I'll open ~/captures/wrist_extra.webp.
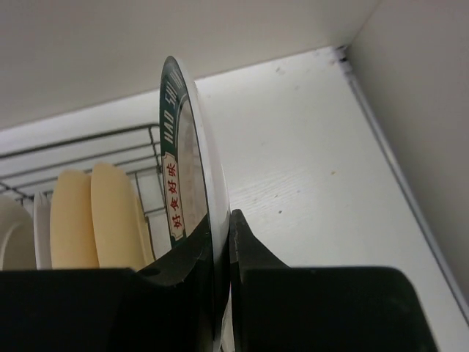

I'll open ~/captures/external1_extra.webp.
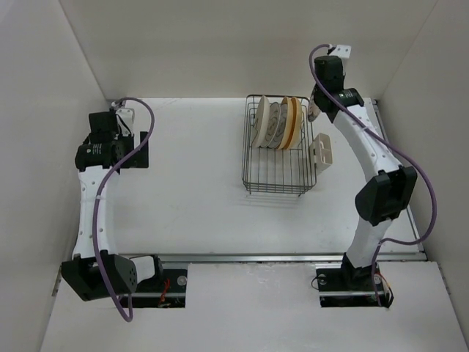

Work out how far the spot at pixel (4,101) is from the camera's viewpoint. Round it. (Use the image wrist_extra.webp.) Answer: roughly 37 centimetres
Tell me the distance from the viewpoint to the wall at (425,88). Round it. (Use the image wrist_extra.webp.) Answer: roughly 41 centimetres
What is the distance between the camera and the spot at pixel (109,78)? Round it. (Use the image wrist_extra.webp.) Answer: roughly 40 centimetres
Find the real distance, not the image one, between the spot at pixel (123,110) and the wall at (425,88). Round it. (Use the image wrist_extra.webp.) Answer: roughly 45 centimetres
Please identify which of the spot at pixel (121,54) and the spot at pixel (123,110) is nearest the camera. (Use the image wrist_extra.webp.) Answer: the spot at pixel (121,54)
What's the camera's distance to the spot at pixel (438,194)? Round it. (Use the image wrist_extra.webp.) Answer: roughly 45 centimetres
